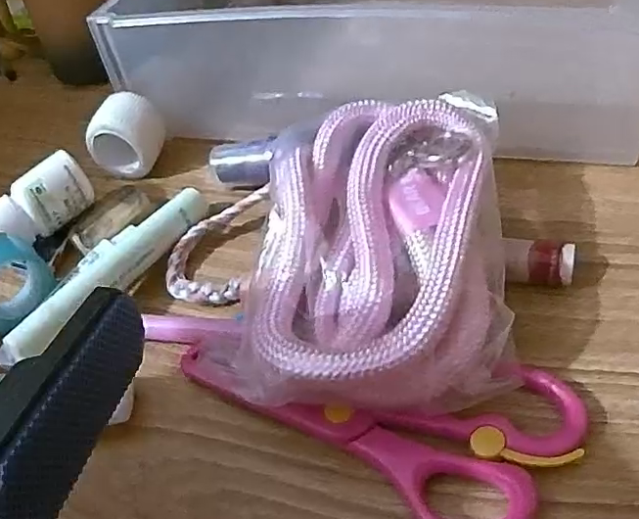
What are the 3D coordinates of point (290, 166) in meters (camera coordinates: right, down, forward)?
(-0.011, -0.033, 0.215)

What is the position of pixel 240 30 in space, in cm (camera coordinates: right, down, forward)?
(-3.5, -9.4, 23.9)

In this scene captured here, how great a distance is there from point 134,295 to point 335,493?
11.9cm

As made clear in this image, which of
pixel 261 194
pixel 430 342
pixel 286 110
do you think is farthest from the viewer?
pixel 286 110

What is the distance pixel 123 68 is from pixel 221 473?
0.644ft

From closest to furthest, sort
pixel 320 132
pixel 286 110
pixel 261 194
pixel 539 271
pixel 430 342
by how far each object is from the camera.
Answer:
pixel 430 342 < pixel 539 271 < pixel 320 132 < pixel 261 194 < pixel 286 110

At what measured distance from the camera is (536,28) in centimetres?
19.6

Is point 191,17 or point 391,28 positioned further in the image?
point 191,17

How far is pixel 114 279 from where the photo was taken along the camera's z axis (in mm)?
229

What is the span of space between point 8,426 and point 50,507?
14 millimetres

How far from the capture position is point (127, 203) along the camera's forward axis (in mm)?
269

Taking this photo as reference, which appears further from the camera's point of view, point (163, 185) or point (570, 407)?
point (163, 185)

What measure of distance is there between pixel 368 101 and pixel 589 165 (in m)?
0.101

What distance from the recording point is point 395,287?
0.179 meters

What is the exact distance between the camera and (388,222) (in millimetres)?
197

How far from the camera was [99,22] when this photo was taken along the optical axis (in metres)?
0.258

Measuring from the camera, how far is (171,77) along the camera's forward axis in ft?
0.898

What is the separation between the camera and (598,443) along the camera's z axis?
0.535ft

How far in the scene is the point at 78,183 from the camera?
259 mm

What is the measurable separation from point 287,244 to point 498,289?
69mm

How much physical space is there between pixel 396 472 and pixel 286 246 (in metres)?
0.079

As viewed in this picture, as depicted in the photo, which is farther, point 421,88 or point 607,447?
point 421,88

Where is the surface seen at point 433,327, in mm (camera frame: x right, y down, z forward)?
(30, 19, 161)
